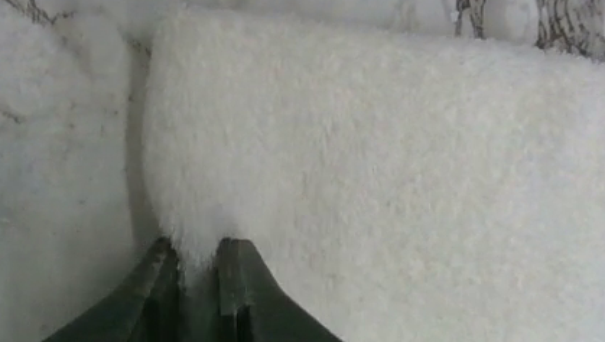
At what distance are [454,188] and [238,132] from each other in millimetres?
65

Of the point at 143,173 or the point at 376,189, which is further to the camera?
the point at 376,189

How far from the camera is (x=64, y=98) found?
5.50 inches

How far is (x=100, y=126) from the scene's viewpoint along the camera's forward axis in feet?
0.472

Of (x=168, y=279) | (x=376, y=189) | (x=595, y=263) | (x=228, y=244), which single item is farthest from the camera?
(x=595, y=263)

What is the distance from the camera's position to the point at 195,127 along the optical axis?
0.496ft

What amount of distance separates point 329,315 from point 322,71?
0.210 ft

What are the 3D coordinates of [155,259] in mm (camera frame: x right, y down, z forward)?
(-30, 18, 123)

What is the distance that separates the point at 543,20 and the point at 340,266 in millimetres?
109

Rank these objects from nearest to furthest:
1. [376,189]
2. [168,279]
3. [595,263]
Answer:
[168,279], [376,189], [595,263]

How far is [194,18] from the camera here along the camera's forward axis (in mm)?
153

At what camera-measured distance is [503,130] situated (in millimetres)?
186

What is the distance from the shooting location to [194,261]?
151 mm

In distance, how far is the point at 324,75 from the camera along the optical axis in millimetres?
164

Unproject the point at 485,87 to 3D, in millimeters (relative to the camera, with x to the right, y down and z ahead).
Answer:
(51, -24, 183)

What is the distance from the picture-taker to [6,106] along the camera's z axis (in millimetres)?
134

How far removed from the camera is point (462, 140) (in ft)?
0.594

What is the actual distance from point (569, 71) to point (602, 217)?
0.047 meters

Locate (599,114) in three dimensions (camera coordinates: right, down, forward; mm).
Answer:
(89, -17, 200)

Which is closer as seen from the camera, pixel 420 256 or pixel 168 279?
pixel 168 279

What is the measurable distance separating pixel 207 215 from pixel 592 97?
0.124 metres

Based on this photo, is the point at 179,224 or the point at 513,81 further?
the point at 513,81

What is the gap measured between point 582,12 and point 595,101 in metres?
0.038
